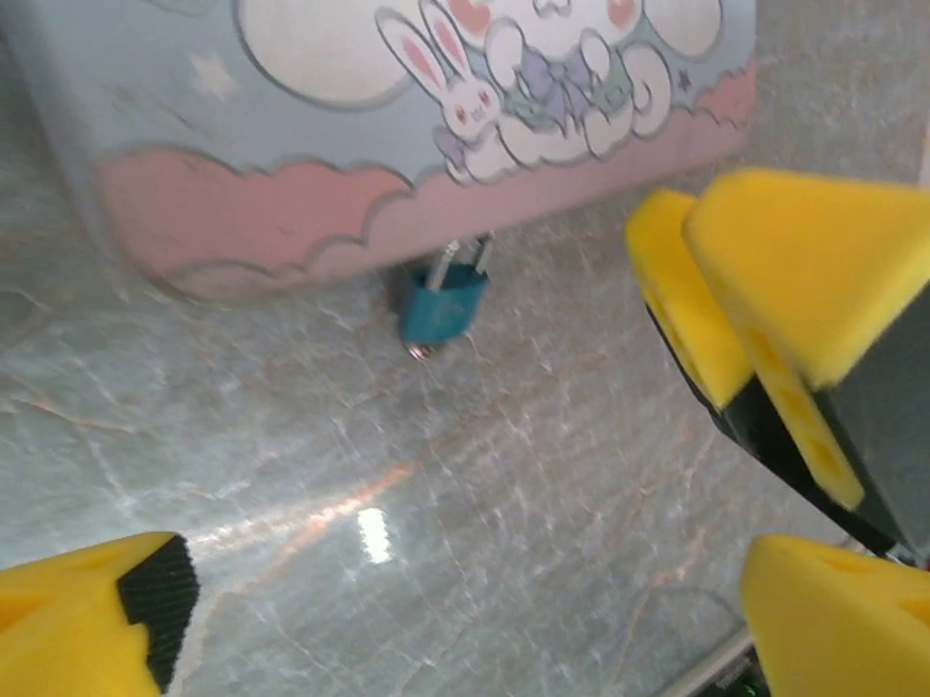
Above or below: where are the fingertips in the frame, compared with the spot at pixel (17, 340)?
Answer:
below
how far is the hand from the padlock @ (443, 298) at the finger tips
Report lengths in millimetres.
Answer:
97 mm
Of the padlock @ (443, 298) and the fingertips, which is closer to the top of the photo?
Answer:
the padlock @ (443, 298)
